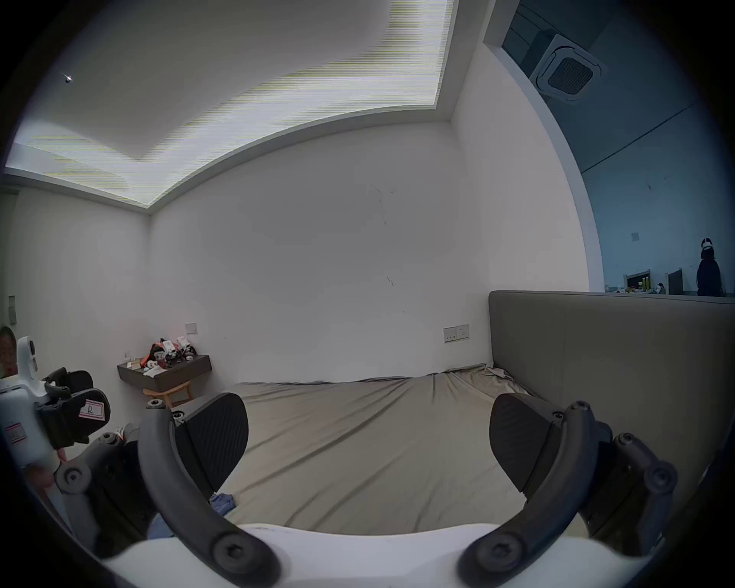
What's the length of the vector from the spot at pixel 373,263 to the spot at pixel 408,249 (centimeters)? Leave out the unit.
24.6

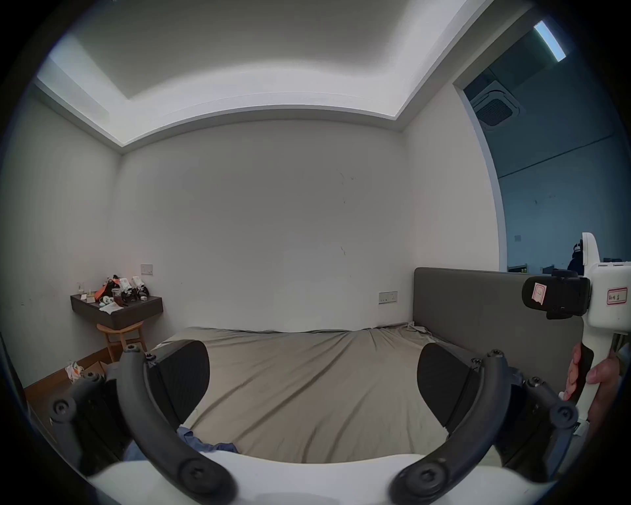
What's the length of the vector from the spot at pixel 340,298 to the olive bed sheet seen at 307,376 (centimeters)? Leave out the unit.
72.4

